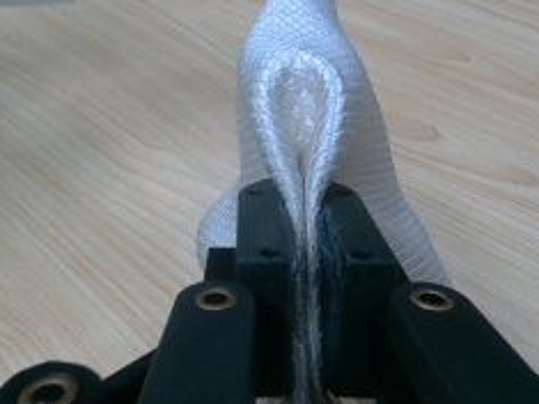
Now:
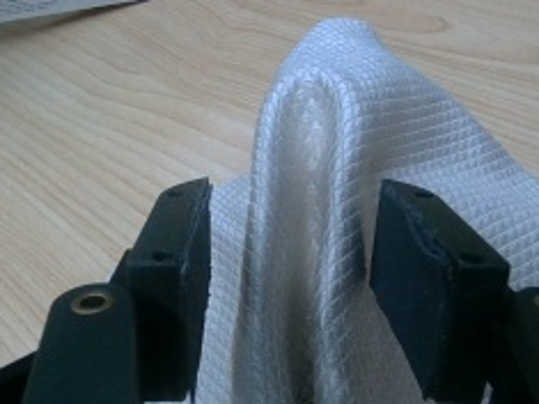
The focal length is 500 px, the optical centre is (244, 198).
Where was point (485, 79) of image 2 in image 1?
[467, 191]
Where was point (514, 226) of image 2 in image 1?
hidden
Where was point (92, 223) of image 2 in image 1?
[116, 295]
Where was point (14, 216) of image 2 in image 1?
[44, 280]
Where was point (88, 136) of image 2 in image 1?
[113, 208]
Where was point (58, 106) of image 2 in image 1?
[86, 174]
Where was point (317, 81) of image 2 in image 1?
moved
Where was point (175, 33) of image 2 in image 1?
[195, 112]
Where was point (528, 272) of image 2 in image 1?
hidden
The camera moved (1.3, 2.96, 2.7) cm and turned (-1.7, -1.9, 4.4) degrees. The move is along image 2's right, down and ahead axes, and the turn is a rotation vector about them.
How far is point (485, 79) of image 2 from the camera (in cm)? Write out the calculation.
Same point in image 1: (467, 191)
Lens distortion: small
With the camera's turn undone = (467, 191) rotated by (1.7, 1.9, -4.4) degrees = (486, 158)
Disparity in y = 158 − 79 = 79 px
Pixels from centre = 158 − 198 = -40 px
Depth = (focal length × move down − pixels from centre × move ahead) / disparity = (500 × 2.96 − (-40) × 2.7) / 79 = (1480 − (-108)) / 79 = 1588 / 79 = 20.1 cm
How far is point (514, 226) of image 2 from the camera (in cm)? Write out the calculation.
Same point in image 1: hidden, so can't triangulate
Depth ≈ 12.7 cm
